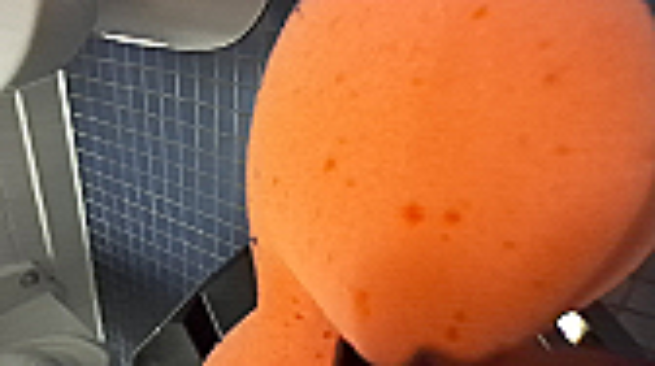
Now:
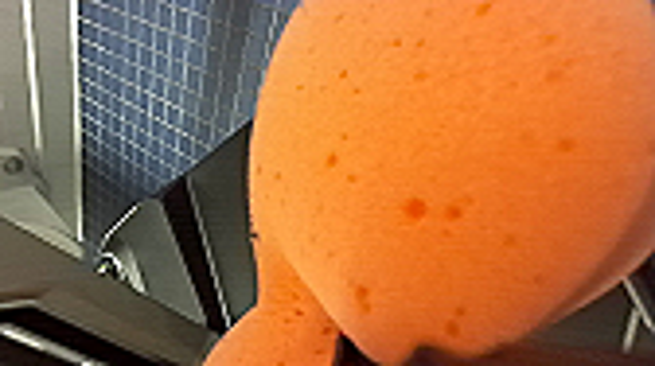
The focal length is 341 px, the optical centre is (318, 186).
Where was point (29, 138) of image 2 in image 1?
[40, 247]
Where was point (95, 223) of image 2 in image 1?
[113, 313]
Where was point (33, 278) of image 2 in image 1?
out of view
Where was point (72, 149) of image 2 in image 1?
[81, 248]
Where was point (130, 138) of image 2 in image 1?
[139, 234]
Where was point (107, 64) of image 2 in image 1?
[105, 169]
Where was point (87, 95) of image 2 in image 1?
[89, 197]
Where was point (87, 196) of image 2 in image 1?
[102, 290]
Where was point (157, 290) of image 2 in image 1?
out of view
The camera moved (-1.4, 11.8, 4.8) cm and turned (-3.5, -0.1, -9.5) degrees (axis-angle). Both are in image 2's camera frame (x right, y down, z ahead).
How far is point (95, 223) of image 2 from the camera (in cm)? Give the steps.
In image 1: (113, 313)
Lens distortion: small
With the camera's turn undone = (113, 313) rotated by (3.5, 0.1, 9.5) degrees = (101, 255)
Shift in y = 255 - 223 = 32 px
Pixels from centre = 255 - 186 = 69 px
Depth = (focal length * move down - pixels from centre * move ahead) / shift = (341 * 11.8 - 69 * 4.8) / 32 = (4023.8 - 331.2) / 32 = 3692.6 / 32 = 115.4 cm
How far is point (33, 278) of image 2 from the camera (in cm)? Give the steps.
In image 1: out of view, so can't triangulate
Estimated depth ~ 20.6 cm
